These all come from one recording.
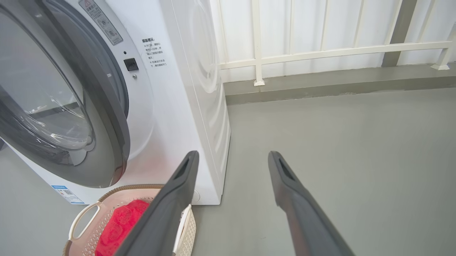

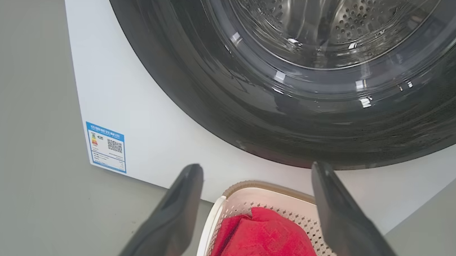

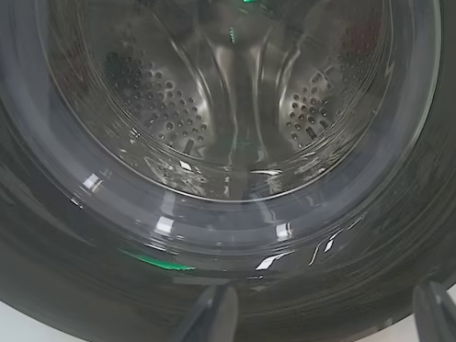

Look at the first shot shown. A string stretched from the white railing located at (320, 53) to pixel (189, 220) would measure 1.24 metres.
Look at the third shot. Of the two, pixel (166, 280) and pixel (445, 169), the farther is pixel (166, 280).
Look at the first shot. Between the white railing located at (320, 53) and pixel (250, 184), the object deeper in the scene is the white railing located at (320, 53).
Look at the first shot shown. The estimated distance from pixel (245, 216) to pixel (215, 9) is 1.16 metres.
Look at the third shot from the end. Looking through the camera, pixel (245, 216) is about 0.55 metres away.
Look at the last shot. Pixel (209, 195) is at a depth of 0.42 metres.
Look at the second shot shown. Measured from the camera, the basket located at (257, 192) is 0.46 metres away.
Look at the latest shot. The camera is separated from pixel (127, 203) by 0.41 metres.
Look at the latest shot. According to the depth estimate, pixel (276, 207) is 0.41 metres from the camera.
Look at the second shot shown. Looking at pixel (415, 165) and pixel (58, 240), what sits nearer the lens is pixel (415, 165).
